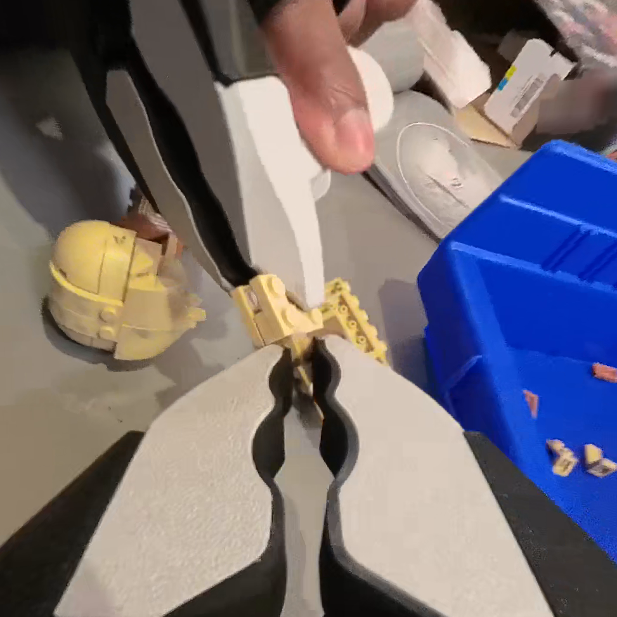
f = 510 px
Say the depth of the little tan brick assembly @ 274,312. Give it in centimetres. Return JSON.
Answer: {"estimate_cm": 13.3}
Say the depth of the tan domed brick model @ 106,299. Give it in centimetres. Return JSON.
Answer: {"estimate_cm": 16.4}
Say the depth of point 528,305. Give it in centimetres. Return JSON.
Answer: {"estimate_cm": 26.1}
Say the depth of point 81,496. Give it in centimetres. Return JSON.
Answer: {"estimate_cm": 7.7}
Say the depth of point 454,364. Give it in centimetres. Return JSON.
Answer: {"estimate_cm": 20.6}
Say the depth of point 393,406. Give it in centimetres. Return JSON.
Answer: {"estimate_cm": 10.1}
